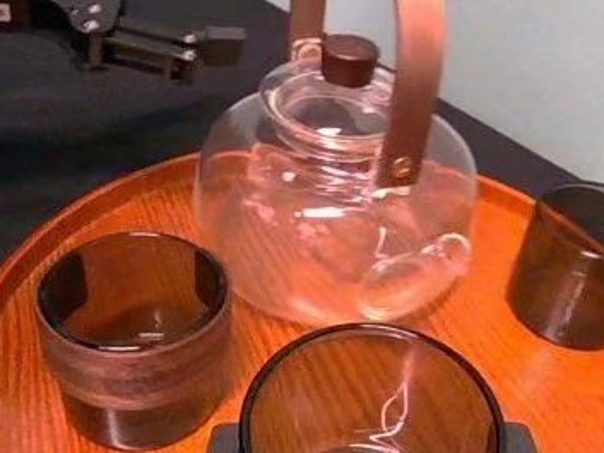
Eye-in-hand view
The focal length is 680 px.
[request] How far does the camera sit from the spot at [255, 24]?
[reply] 26.1 inches.
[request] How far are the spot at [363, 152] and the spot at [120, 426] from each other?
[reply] About 5.8 inches.
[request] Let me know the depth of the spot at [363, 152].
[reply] 11.4 inches, roughly.
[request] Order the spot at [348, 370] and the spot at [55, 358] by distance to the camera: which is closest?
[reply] The spot at [348, 370] is the nearer one.
